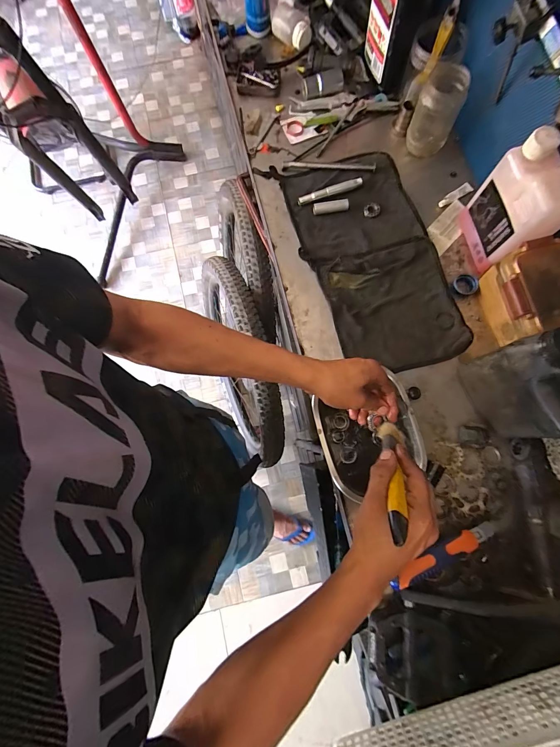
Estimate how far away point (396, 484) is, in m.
0.360
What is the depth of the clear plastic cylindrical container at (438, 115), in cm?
57.4
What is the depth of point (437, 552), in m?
0.454
